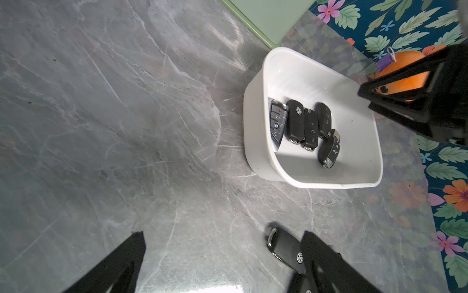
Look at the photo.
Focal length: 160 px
Identify whether the car key located at (295, 124) is left or right of the gripper in the image. Answer in a sentence. Relative to the gripper, the car key located at (295, 124) is on the right.
depth from camera for the car key located at (295, 124)
Answer in a sentence. Along the camera's viewing axis, the car key located at (295, 124) is 258 mm out.
